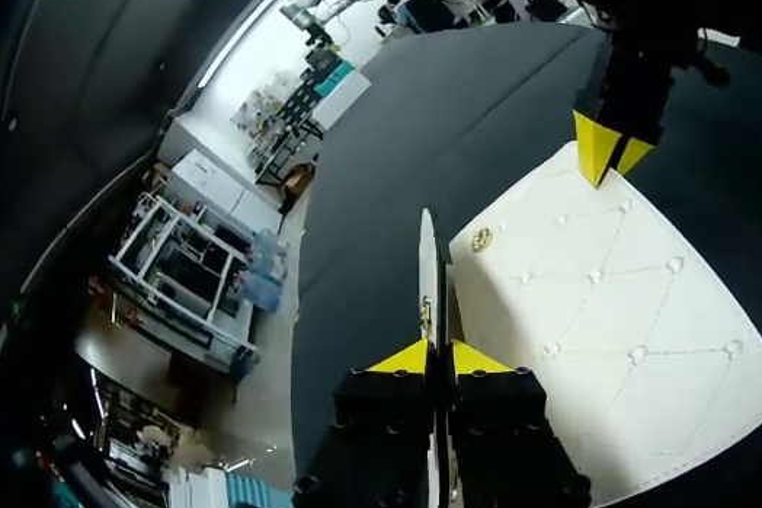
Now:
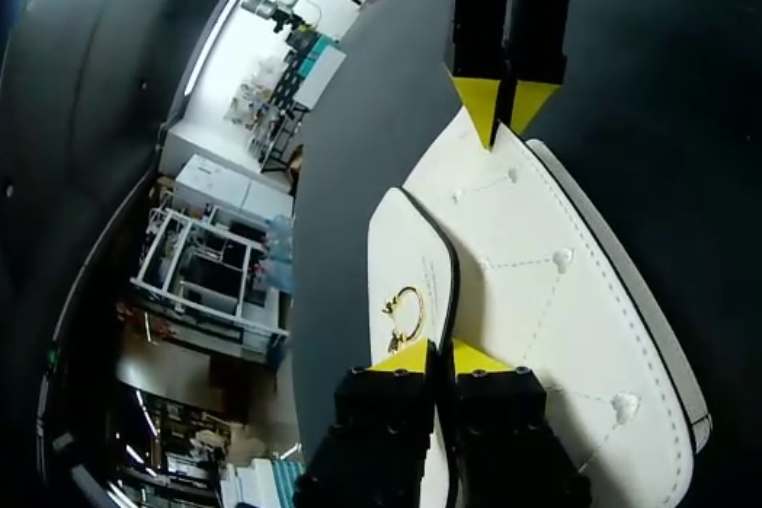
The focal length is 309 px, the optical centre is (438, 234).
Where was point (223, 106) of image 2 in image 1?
[232, 108]
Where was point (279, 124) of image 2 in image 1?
[283, 139]
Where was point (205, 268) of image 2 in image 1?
[184, 265]
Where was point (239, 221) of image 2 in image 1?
[225, 227]
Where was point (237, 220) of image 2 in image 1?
[224, 225]
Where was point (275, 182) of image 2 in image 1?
[267, 196]
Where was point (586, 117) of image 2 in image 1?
[645, 180]
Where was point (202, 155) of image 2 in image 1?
[202, 151]
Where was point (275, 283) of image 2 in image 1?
[251, 296]
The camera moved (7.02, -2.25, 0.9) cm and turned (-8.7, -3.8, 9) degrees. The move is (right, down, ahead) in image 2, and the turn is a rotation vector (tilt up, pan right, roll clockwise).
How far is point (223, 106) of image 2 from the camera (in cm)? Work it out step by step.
Same point in image 1: (232, 108)
Lens distortion: too large to triangulate
Estimated depth ≈ 398.7 cm
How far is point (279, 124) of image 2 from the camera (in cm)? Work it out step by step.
Same point in image 1: (283, 139)
Lens distortion: too large to triangulate
Estimated depth ≈ 444.3 cm
